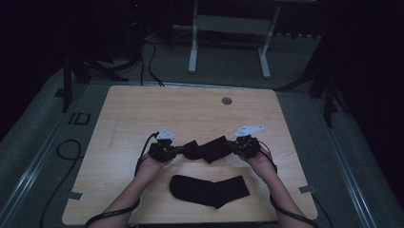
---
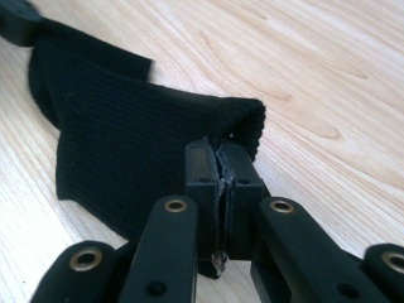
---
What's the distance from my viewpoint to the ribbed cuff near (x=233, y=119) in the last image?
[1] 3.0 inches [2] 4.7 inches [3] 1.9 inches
2

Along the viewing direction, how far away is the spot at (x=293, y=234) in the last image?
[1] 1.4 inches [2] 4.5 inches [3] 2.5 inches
3

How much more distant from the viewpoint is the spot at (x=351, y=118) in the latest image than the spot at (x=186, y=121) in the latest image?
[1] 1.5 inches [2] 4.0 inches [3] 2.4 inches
3

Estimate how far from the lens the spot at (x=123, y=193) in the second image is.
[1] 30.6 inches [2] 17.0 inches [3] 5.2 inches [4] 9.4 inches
3

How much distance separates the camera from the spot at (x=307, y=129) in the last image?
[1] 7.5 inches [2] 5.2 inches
1

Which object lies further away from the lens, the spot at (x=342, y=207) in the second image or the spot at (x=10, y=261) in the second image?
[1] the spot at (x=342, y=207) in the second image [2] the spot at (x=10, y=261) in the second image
1

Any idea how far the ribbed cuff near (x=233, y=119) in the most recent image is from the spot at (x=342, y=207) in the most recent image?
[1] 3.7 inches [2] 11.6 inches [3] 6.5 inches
1

